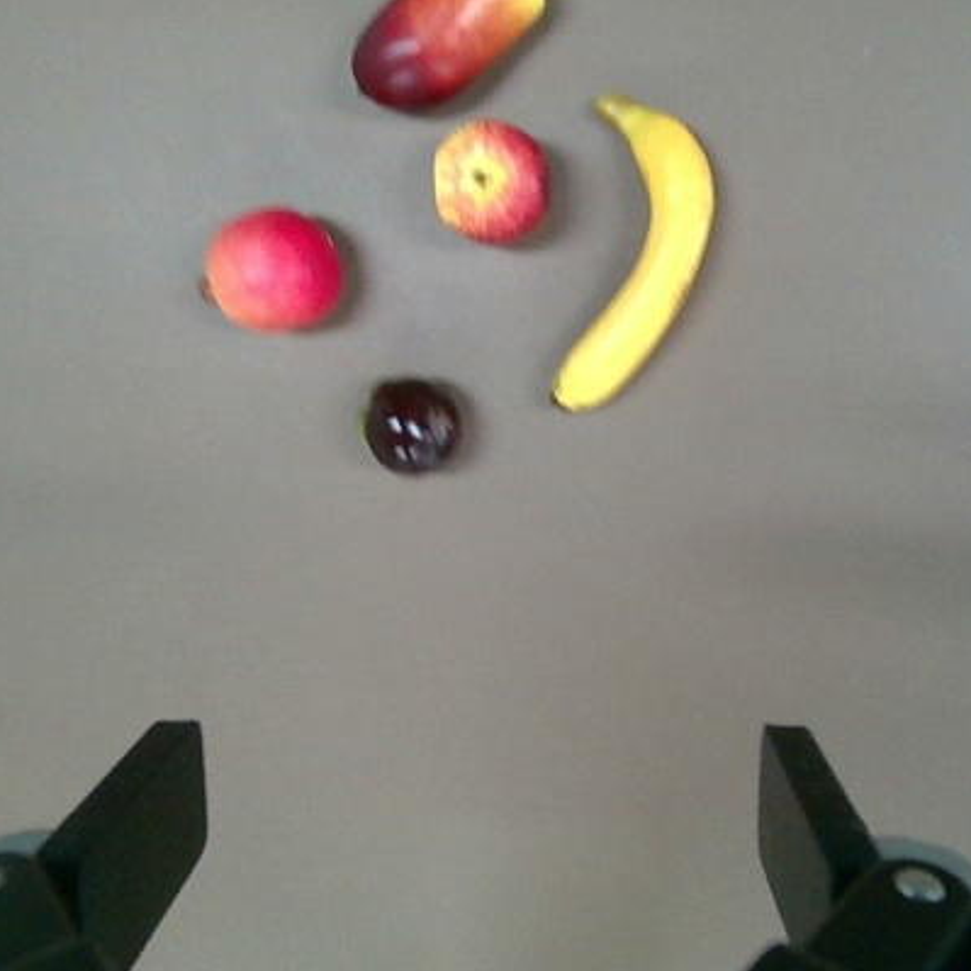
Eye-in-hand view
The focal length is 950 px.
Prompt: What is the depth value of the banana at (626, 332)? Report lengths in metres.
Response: Approximately 0.557 m.

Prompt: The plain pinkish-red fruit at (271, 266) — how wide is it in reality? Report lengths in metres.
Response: Approximately 0.080 m.

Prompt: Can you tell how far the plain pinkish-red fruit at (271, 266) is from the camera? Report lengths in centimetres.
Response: Approximately 54.5 cm.

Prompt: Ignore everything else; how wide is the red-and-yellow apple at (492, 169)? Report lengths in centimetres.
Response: Approximately 6.3 cm.

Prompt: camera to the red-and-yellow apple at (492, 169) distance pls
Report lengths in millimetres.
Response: Approximately 529 mm.

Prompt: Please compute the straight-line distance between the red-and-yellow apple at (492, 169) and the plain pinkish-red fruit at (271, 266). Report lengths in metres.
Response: Approximately 0.140 m.

